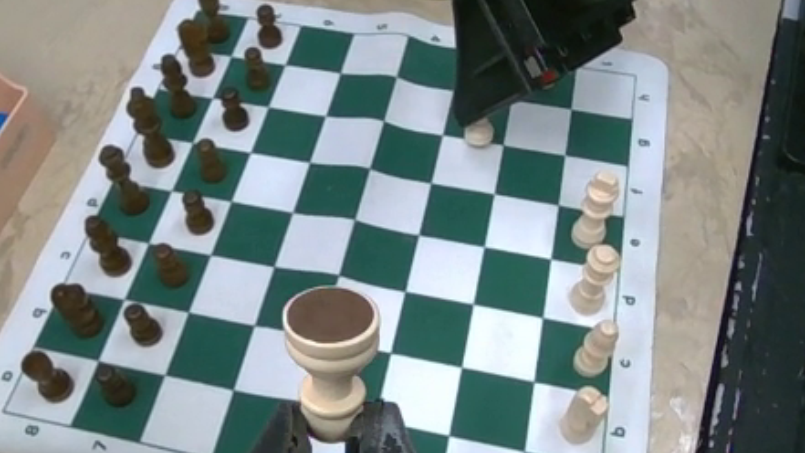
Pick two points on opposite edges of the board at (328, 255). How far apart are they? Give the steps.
Physical span: about 33.5 cm
Opposite edges: (69, 198), (652, 328)
Apparent span = sqrt((652 - 69)^2 + (328 - 198)^2) = 597 px
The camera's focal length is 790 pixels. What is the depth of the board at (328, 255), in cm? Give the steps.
Distance from the camera = focal length * physical span / apparent span = 790 * 33.5 / 597 = 44.3 cm
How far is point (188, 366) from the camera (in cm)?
40.2
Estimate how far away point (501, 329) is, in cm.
41.0
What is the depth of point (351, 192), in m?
0.453
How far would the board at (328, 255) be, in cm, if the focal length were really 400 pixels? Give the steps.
Distance from the camera = focal length * physical span / apparent span = 400 * 33.5 / 597 = 22.4 cm
